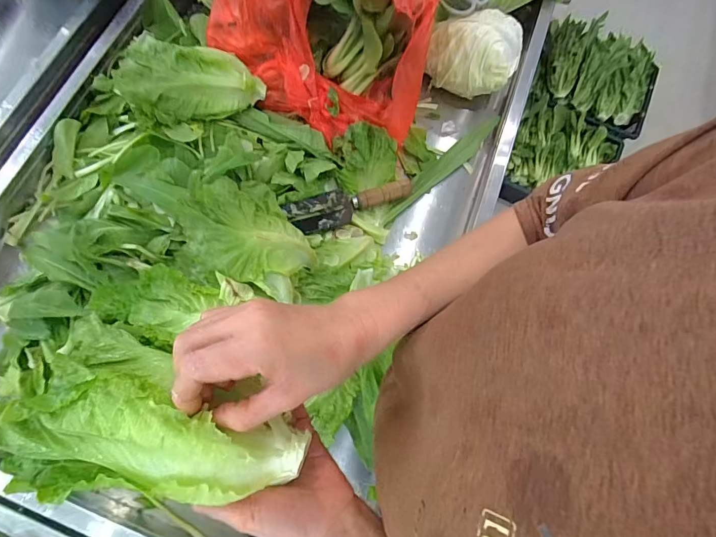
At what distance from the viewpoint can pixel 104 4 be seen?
778 mm

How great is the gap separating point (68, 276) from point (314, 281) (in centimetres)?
36.4

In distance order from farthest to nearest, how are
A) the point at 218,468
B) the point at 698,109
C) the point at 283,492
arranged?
1. the point at 698,109
2. the point at 283,492
3. the point at 218,468

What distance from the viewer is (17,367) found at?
0.576m

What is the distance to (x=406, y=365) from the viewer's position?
32.4 cm

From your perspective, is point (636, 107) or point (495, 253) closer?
point (495, 253)

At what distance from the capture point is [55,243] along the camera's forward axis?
553 mm

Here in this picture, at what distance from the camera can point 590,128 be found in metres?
1.575

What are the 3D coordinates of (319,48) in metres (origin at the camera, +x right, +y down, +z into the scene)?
(-0.071, -0.403, 0.734)

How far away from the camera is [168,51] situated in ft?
2.041

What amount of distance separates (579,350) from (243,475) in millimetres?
239

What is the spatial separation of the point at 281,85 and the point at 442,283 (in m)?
0.571

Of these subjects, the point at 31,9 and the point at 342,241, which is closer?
the point at 342,241

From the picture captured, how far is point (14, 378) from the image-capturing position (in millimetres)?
574

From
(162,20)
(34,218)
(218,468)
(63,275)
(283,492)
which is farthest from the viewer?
(162,20)

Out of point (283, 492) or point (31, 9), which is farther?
point (31, 9)

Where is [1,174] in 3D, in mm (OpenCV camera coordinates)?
(-582, -154, 632)

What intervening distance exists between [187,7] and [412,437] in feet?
3.142

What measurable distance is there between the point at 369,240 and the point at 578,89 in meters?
1.488

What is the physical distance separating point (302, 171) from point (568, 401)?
1.744 ft

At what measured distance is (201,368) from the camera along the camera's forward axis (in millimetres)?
246

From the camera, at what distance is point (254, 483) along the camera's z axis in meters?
0.289

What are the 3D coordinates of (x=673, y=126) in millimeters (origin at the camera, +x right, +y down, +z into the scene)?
(1156, -521, 1527)
